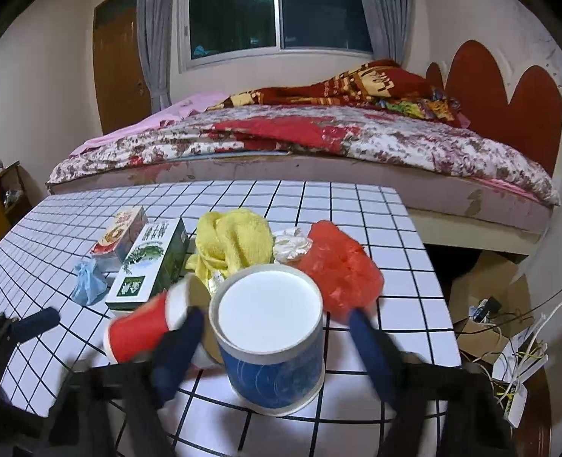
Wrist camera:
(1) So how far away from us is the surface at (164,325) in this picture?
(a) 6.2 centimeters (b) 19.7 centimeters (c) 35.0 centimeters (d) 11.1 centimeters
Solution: d
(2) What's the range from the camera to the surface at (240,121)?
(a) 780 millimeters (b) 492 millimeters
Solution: b
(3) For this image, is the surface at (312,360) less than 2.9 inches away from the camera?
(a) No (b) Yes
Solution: a
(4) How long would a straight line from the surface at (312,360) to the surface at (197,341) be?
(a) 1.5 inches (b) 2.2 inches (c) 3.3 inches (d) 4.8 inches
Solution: b
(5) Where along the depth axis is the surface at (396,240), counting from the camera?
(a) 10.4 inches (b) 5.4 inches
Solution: a
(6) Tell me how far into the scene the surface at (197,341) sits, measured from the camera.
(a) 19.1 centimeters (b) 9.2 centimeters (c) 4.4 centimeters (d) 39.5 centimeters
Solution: b
